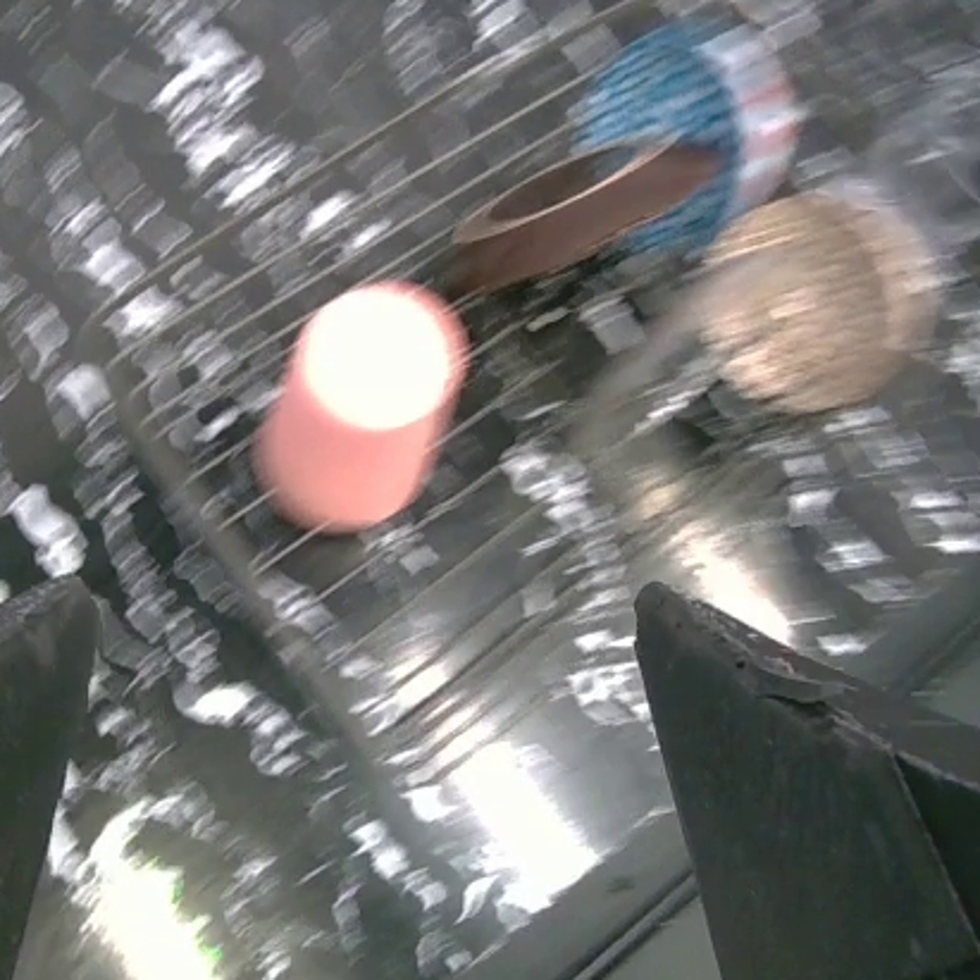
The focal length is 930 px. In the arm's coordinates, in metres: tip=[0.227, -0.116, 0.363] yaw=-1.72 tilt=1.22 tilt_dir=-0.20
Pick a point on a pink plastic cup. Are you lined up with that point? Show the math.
Pink plastic cup: pixel (346, 442)
Going straight down, the gripper lands at: (287, 741)
Error right in the picture ≈ 0.014 m
Error up in the picture ≈ 0.110 m
Picture right, in the arm's axes = (cos(yaw), sin(yaw)) = (cos(-1.72), sin(-1.72)) = (-0.149, -0.989)
Picture up, in the arm's axes = (-sin(yaw), cos(yaw)) = (0.989, -0.149)
Move = error right * picture right + error up * picture up = 0.014 * (-0.149, -0.989) + 0.110 * (0.989, -0.149) = (0.107, -0.030) m
Goal = tip + move = (0.227, -0.116) + (0.107, -0.030) = (0.334, -0.146) m
Length of the move = sqrt(0.107^2 + (-0.030)^2) = 0.111 m
Lined up (within 0.02 m)? 0.111 >= 0.02, so no
